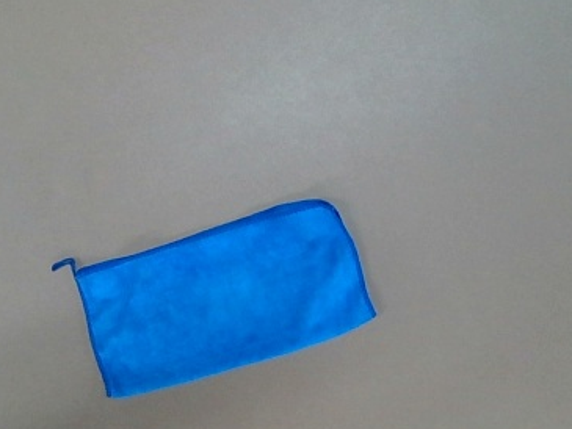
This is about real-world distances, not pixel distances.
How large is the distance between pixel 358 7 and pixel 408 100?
0.347 ft

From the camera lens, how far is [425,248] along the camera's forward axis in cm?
64.1

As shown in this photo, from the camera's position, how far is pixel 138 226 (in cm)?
63.2

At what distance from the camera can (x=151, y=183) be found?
0.629 metres

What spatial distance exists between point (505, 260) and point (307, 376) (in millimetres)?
243

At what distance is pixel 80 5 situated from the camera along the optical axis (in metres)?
0.607

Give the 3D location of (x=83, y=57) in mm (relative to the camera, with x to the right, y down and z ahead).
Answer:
(-204, -158, 611)

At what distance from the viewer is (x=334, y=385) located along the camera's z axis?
0.650m

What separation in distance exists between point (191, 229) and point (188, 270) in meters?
0.043

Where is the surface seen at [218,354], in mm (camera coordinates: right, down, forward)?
(-73, 151, 641)

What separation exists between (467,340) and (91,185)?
430 millimetres

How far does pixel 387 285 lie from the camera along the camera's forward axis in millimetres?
644

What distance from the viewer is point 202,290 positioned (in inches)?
24.97

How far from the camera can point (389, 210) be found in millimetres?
637

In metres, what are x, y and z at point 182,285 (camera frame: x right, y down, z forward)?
(-0.109, 0.076, 0.633)

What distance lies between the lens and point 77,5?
0.607m

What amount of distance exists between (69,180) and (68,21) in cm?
15.9

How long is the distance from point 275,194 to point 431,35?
0.734 feet
